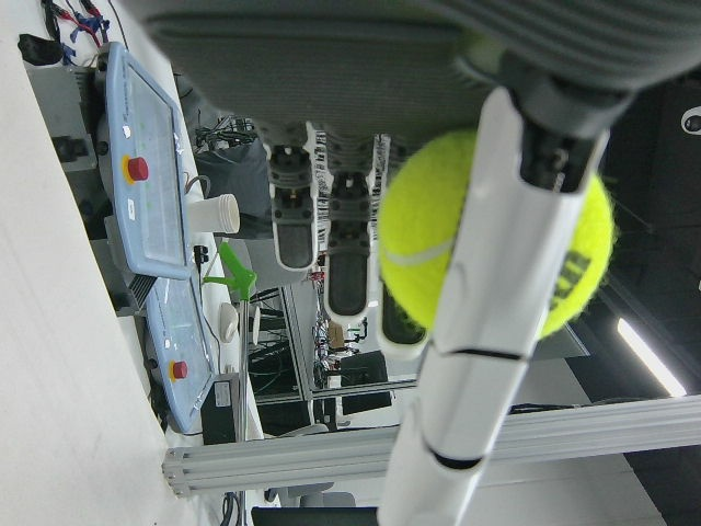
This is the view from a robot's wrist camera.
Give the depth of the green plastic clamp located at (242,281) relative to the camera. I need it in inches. 47.2
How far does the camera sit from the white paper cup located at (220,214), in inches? 39.3
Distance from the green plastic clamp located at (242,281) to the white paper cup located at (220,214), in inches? 9.6
